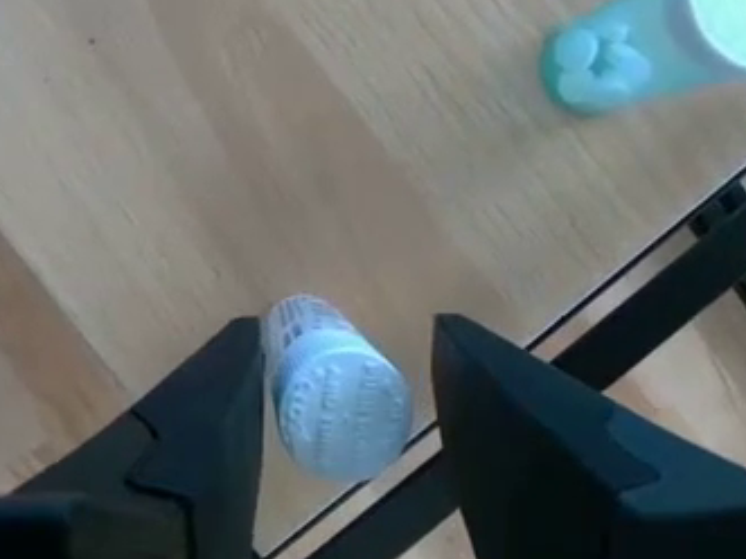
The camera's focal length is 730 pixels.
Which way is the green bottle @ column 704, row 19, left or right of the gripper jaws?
Right
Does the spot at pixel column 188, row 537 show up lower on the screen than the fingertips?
Yes
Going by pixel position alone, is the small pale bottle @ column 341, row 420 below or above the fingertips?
Below
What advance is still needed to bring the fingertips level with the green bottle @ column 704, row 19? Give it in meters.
0.019 meters
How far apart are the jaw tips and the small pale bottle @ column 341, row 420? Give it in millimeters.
16 millimeters
